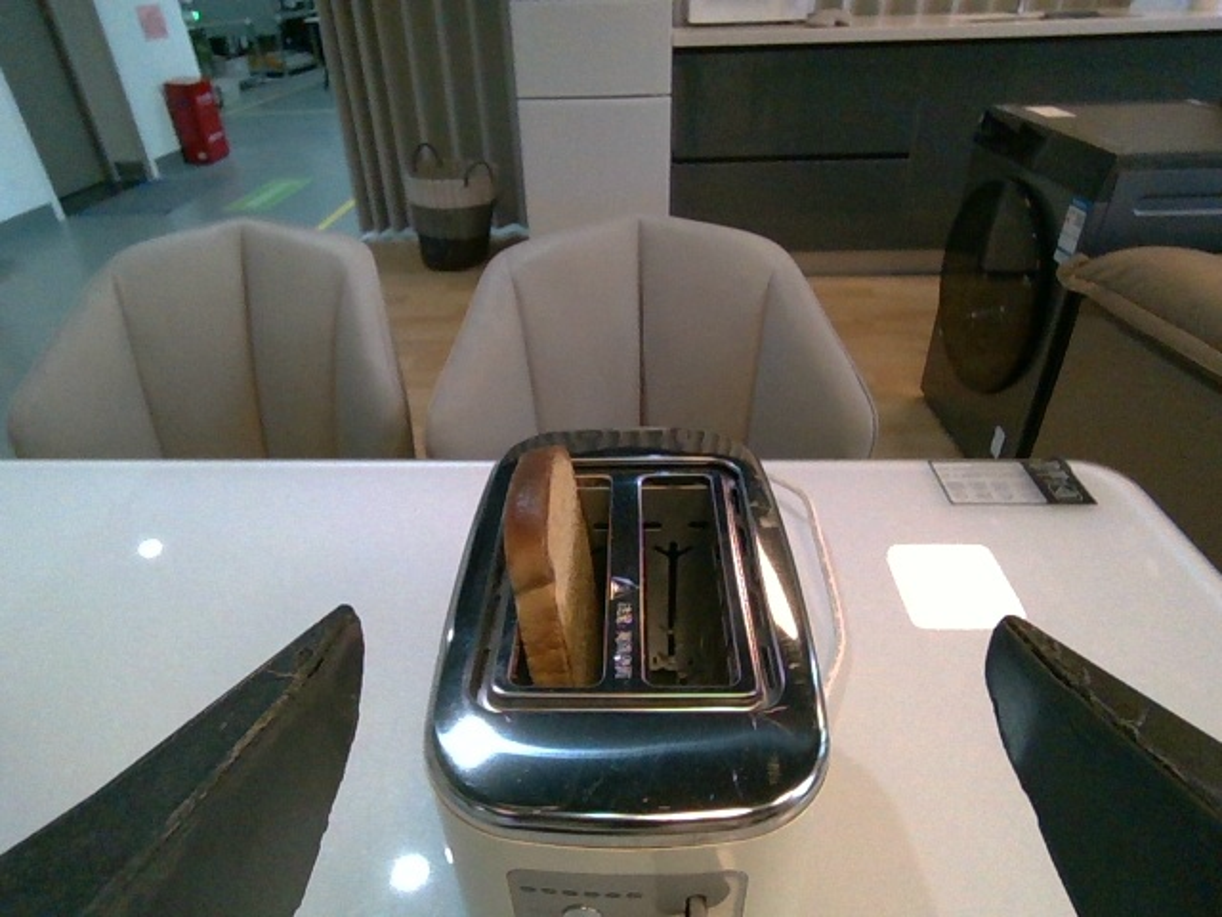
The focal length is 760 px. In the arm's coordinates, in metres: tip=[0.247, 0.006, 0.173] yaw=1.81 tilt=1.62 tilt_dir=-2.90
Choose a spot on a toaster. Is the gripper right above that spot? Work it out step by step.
Toaster: at (631, 736)
Spot straight below the gripper: below the picture
Gap right in the picture ≈ -0.006 m
Gap up in the picture ≈ 0.117 m
Picture right, in the arm's axes = (cos(yaw), sin(yaw)) = (cos(1.81), sin(1.81)) = (-0.237, 0.972)
Picture up, in the arm's axes = (-sin(yaw), cos(yaw)) = (-0.972, -0.237)
Move = gap right × picture right + gap up × picture up = -0.006 × (-0.237, 0.972) + 0.117 × (-0.972, -0.237) = (-0.112, -0.034) m
Target = tip + move = (0.247, 0.006) + (-0.112, -0.034) = (0.135, -0.028) m
Distance to move = √((-0.112)² + (-0.034)²) = 0.117 m
Lined up (within 0.02 m)? 0.117 ≥ 0.02, so no
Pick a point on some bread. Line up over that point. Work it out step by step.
Bread: at (550, 568)
Spot straight below the gripper: below the picture
Gap right in the picture ≈ -0.036 m
Gap up in the picture ≈ 0.177 m
Picture right, in the arm's axes = (cos(yaw), sin(yaw)) = (cos(1.81), sin(1.81)) = (-0.237, 0.972)
Picture up, in the arm's axes = (-sin(yaw), cos(yaw)) = (-0.972, -0.237)
Move = gap right × picture right + gap up × picture up = -0.036 × (-0.237, 0.972) + 0.177 × (-0.972, -0.237) = (-0.164, -0.077) m
Target = tip + move = (0.247, 0.006) + (-0.164, -0.077) = (0.083, -0.071) m
Distance to move = √((-0.164)² + (-0.077)²) = 0.181 m
Lined up before moving (within 0.02 m)? 0.181 ≥ 0.02, so no
